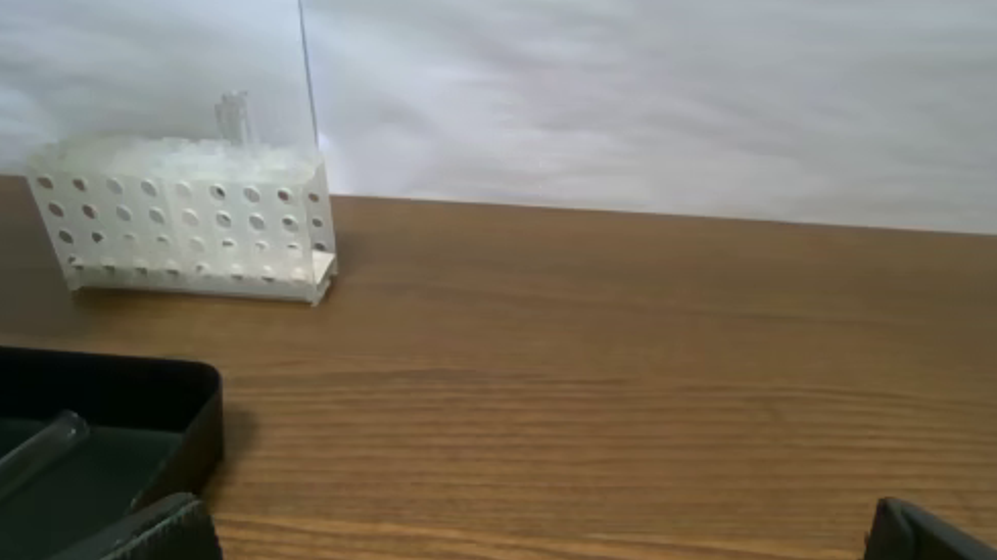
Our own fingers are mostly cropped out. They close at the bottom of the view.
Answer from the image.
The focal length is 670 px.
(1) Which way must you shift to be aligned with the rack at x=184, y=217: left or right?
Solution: left
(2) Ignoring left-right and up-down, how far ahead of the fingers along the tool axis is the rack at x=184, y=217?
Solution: 34.6cm
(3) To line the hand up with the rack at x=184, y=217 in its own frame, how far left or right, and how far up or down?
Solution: left: 24.0cm and down: 6.7cm
